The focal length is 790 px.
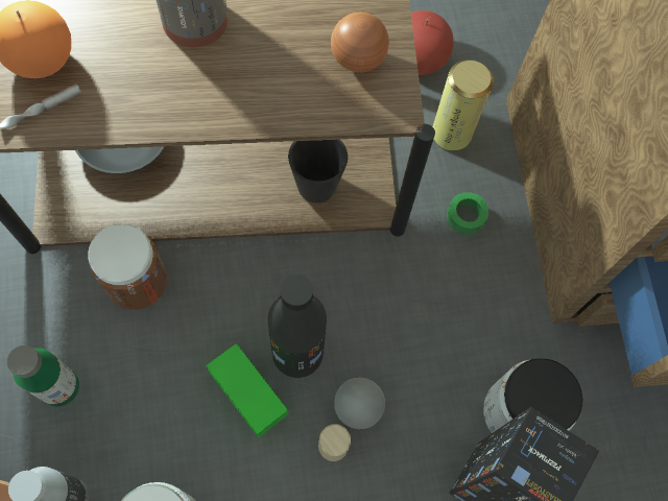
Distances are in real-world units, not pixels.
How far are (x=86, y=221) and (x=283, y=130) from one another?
0.341m

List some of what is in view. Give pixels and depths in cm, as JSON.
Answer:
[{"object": "bottle", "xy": [296, 328], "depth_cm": 76.8}, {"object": "ball", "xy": [359, 403], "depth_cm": 85.8}, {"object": "block", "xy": [247, 389], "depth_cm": 88.5}]

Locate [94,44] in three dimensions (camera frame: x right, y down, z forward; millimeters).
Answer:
(-239, -206, 793)

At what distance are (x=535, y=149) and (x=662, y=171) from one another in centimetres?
31.3

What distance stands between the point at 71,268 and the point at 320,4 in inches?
17.07

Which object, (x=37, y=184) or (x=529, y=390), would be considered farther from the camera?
(x=37, y=184)

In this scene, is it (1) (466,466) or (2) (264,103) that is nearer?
(2) (264,103)

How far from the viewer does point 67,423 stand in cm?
89.3

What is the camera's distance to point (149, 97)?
2.537 feet

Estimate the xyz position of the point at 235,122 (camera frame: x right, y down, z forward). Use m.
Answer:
(-0.095, -0.123, 0.767)

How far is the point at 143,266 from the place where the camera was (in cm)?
86.0

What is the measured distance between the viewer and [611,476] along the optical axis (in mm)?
895

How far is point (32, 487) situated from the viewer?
2.395 ft

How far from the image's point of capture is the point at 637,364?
0.796 meters

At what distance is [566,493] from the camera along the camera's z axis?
67.1 cm

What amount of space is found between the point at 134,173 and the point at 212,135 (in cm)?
27.7

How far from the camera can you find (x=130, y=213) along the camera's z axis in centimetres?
98.2

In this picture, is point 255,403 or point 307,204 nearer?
point 255,403
